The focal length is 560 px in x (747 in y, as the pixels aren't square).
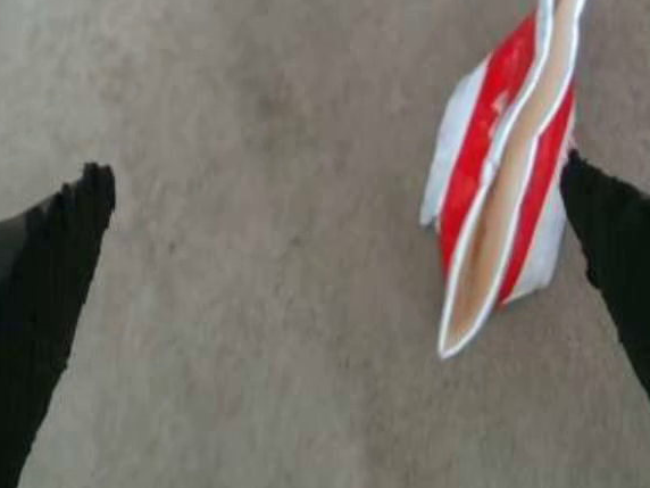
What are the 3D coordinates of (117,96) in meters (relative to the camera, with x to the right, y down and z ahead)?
(-0.153, -0.082, 0.399)

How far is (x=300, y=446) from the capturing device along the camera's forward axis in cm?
33.3

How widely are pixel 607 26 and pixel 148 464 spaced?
340mm

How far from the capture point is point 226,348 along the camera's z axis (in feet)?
1.156

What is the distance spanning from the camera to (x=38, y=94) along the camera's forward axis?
41.9cm

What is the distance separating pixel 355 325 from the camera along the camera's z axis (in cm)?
33.3

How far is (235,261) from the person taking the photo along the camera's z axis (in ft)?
1.174

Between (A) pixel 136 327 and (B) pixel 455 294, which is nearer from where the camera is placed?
(B) pixel 455 294

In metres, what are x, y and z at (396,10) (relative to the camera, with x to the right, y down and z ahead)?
(0.046, -0.112, 0.349)

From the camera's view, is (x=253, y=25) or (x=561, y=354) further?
(x=253, y=25)

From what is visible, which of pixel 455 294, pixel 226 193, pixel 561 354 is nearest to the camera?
pixel 455 294

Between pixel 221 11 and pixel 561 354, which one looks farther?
pixel 221 11

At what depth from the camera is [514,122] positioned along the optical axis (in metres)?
0.240

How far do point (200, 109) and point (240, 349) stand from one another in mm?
127

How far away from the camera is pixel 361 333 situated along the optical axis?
0.331m

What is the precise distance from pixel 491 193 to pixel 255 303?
164 mm

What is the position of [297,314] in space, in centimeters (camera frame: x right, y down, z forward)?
(-1.7, 3.2, 34.3)

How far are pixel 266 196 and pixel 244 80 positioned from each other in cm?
6.5

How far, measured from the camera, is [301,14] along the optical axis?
367 millimetres

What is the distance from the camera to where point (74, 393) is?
0.377 metres

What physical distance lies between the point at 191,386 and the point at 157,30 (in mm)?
194

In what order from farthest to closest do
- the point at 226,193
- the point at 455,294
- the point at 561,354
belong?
the point at 226,193, the point at 561,354, the point at 455,294

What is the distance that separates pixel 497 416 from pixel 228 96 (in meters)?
0.224
